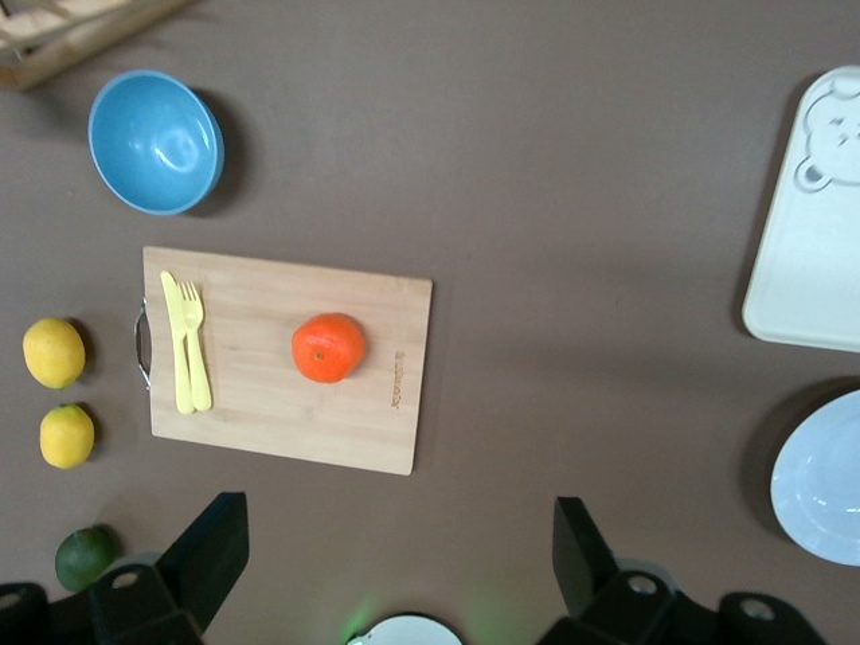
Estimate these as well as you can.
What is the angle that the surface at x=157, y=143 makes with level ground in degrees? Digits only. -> 18
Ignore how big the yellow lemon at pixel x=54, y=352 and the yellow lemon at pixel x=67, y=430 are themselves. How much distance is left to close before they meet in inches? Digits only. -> 1.4
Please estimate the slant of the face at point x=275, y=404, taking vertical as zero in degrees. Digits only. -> 89
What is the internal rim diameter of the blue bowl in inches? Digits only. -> 4.9
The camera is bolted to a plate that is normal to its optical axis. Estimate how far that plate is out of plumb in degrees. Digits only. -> 75
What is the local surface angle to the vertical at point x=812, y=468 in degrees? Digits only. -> 74
